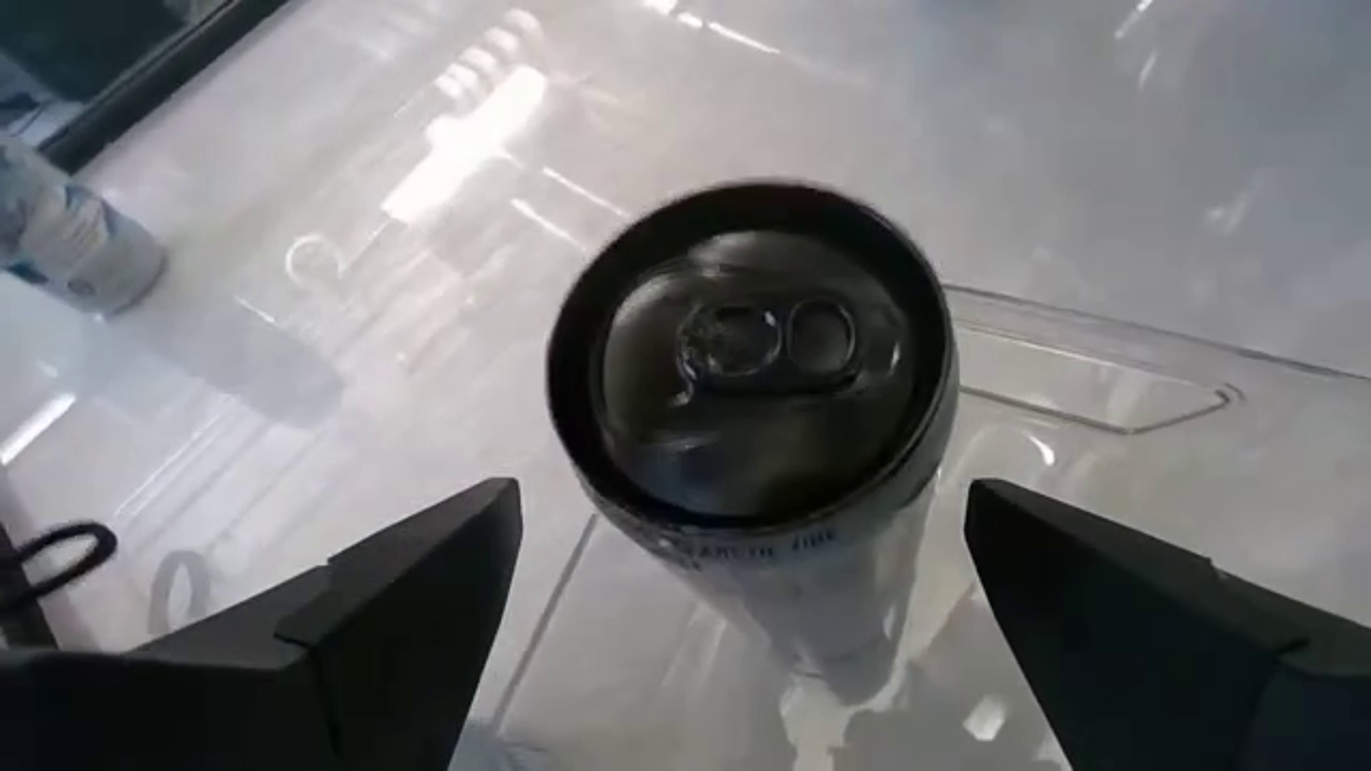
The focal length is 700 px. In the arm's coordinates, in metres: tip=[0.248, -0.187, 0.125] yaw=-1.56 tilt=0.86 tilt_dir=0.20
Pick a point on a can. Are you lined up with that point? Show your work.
Can: pixel (755, 350)
Where the gripper would land if lowered straight down: (754, 513)
Offset right in the picture ≈ 0.005 m
Offset up in the picture ≈ 0.010 m
Picture right, in the arm's axes = (cos(yaw), sin(yaw)) = (cos(-1.56), sin(-1.56)) = (0.011, -1.000)
Picture up, in the arm's axes = (-sin(yaw), cos(yaw)) = (1.000, 0.011)
Move = offset right × picture right + offset up × picture up = 0.005 × (0.011, -1.000) + 0.010 × (1.000, 0.011) = (0.010, -0.005) m
New position = tip + move = (0.248, -0.187) + (0.010, -0.005) = (0.258, -0.192) m
Length of the move = √(0.010² + (-0.005)²) = 0.011 m
Lined up (within 0.02 m)? 0.011 < 0.02, so yes
